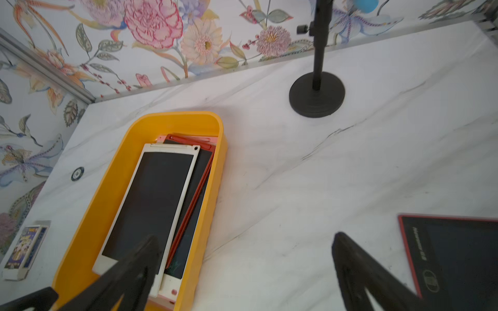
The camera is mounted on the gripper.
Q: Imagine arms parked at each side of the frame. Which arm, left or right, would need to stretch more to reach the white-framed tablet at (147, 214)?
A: Right
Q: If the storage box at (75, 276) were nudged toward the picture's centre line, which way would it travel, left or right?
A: Right
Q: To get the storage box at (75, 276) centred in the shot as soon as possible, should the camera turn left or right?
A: Left
